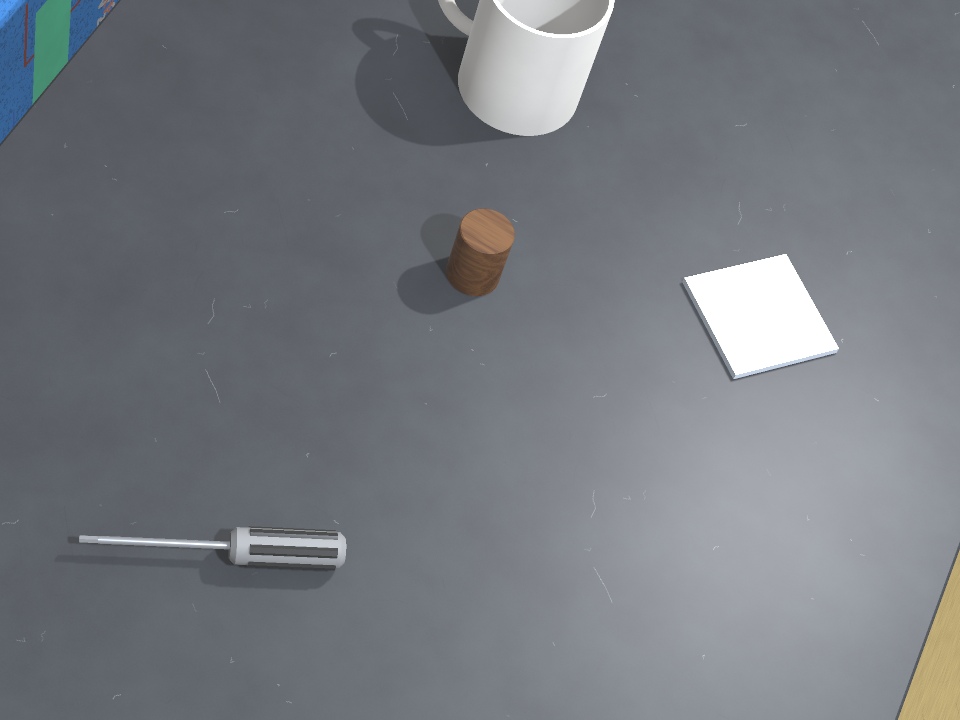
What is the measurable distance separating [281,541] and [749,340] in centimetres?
33.4

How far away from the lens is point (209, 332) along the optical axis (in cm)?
121.7

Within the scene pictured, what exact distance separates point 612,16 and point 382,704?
1.766 feet

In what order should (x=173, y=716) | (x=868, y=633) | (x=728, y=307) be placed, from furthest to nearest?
(x=728, y=307) > (x=868, y=633) > (x=173, y=716)

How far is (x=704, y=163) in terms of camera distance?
1365mm

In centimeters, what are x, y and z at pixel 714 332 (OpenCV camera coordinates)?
(14.4, -1.7, 128.5)

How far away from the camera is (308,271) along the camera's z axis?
1.255 m

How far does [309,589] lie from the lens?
3.736ft

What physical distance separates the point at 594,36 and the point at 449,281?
0.578 ft

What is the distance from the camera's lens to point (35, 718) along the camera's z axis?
1.068m

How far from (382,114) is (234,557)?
343 millimetres

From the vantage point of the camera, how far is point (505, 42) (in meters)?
1.286

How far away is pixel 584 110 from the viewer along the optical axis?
136.9cm

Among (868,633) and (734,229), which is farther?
(734,229)

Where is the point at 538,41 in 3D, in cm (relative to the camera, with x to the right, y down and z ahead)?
(3.6, -19.4, 127.3)

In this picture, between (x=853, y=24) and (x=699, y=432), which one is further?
(x=853, y=24)

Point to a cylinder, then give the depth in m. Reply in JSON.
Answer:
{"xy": [480, 252], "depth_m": 1.232}

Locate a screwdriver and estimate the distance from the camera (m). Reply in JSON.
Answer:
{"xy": [260, 547], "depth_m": 1.124}

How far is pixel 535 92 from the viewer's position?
1.312m
